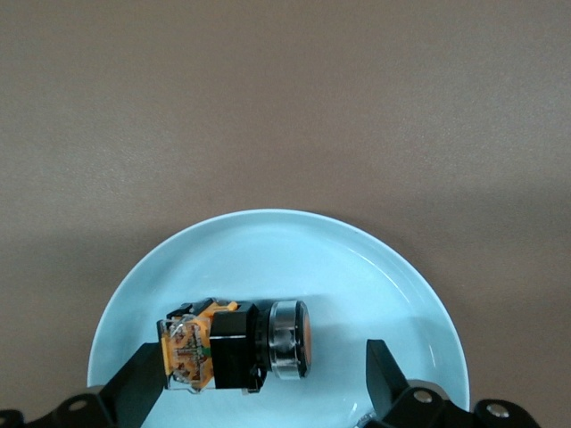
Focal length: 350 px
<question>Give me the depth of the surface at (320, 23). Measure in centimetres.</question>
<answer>17.1</answer>
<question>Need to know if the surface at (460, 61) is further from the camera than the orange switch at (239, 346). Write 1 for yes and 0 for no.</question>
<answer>1</answer>
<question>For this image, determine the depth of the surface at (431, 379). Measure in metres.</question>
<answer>0.170</answer>
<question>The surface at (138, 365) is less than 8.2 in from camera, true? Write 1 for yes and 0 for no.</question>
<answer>1</answer>
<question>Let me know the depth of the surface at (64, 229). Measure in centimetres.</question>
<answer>18.6</answer>
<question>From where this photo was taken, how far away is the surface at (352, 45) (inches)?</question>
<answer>6.7</answer>
